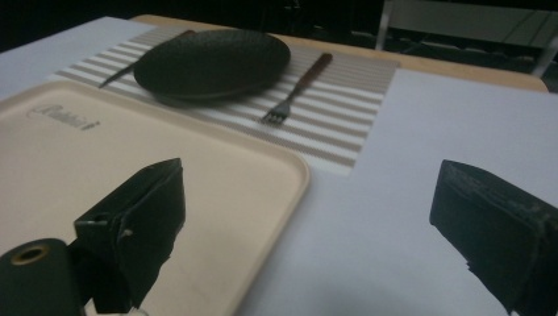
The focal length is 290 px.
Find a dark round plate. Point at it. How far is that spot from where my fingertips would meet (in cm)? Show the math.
Where the fingertips would meet: at (301, 174), depth: about 11.2 cm
Dark round plate: at (212, 63), depth: about 40.6 cm
Forward = object depth - fingertip depth = 40.6 - 11.2 = 29.4 cm
Right of the fingertips: about -10.3 cm
Down from the fingertips: about -14.0 cm
Distance = sqrt(forward^2 + right^2 + down^2) = sqrt(29.4^2 + (-10.3)^2 + (-14.0)^2) = 34.2 cm
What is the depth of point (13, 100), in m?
0.346
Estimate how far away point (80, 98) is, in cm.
35.9
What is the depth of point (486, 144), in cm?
27.8
